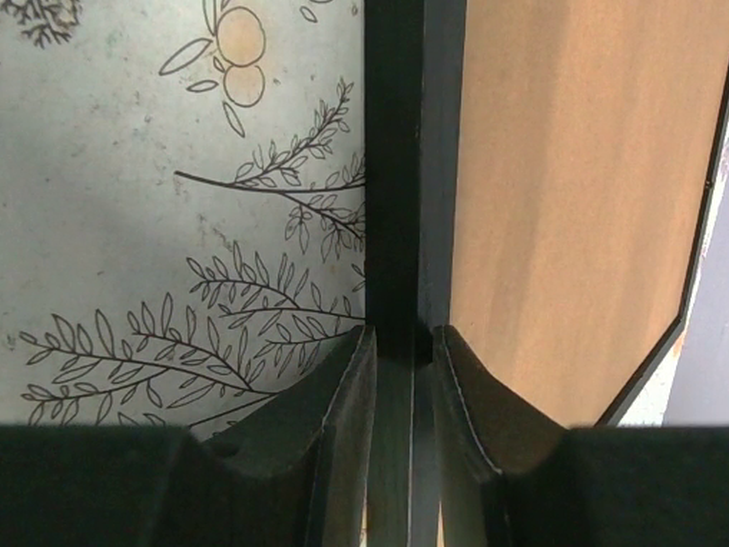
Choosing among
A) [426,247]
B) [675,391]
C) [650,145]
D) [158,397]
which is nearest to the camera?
[158,397]

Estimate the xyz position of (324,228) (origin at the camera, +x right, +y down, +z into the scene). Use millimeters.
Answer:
(-8, -10, 132)

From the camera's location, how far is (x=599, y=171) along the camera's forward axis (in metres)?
0.228

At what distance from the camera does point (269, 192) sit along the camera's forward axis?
117mm

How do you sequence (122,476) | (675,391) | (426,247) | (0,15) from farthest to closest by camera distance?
1. (675,391)
2. (426,247)
3. (0,15)
4. (122,476)

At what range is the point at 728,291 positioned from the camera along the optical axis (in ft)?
1.870

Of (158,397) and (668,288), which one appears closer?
(158,397)

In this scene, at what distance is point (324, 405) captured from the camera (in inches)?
3.67

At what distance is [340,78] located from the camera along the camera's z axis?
12.3 centimetres

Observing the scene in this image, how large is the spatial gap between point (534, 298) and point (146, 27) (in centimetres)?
15.5

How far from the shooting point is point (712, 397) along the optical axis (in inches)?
23.44

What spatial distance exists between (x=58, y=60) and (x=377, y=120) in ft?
0.212

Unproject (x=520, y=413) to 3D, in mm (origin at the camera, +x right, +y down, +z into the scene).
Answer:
(23, 20, 88)

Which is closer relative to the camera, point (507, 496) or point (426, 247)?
point (507, 496)

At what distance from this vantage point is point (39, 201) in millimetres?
86

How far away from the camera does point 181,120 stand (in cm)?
9.9

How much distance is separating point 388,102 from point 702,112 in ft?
0.939

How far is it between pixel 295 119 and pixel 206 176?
22 mm

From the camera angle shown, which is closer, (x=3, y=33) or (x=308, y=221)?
(x=3, y=33)

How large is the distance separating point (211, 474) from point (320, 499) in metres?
0.033

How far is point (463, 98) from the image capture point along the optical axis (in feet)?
0.467

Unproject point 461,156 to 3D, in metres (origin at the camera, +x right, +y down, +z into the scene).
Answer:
(0.024, -0.028, 0.148)

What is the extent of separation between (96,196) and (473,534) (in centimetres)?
6.9
